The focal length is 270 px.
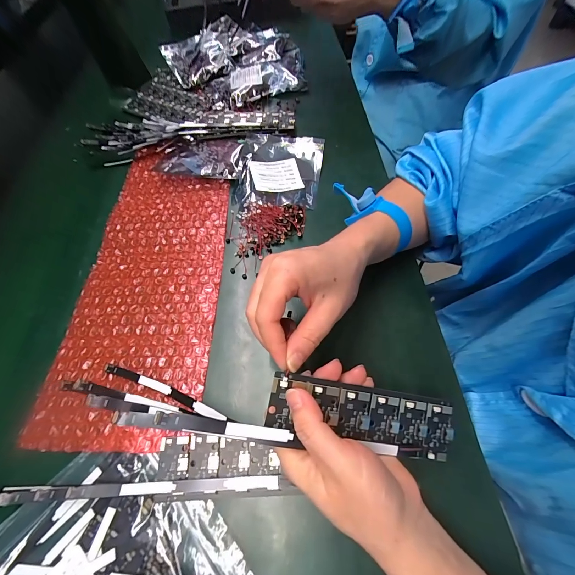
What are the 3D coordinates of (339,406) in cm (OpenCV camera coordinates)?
(3.2, 7.4, 16.5)

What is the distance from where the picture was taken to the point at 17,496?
184mm

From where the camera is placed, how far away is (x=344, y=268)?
165 mm

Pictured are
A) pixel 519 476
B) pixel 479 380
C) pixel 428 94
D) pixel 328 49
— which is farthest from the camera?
pixel 428 94

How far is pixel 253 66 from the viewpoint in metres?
0.425

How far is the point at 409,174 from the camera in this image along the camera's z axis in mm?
239

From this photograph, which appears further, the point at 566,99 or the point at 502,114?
the point at 502,114

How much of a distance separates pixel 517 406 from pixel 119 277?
37.6 centimetres

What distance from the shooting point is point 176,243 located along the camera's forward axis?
0.291 meters

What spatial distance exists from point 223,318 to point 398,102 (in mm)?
706

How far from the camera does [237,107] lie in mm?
393

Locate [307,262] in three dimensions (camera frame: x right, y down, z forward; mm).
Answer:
(12, -15, 155)

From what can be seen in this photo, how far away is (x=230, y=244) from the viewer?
29.4 cm

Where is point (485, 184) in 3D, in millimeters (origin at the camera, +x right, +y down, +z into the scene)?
(138, -71, 185)

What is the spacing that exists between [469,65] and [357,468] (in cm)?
60.9

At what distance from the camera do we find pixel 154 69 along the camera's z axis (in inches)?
17.73

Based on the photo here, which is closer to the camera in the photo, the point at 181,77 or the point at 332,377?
the point at 332,377

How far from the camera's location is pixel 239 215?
29.8cm

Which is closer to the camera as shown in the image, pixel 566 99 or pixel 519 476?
pixel 566 99

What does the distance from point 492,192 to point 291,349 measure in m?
0.173

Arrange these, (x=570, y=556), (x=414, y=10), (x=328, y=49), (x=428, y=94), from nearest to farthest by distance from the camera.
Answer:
(x=570, y=556) → (x=414, y=10) → (x=328, y=49) → (x=428, y=94)

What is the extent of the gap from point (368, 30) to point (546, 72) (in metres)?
0.646

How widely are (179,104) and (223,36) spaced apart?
0.195 m
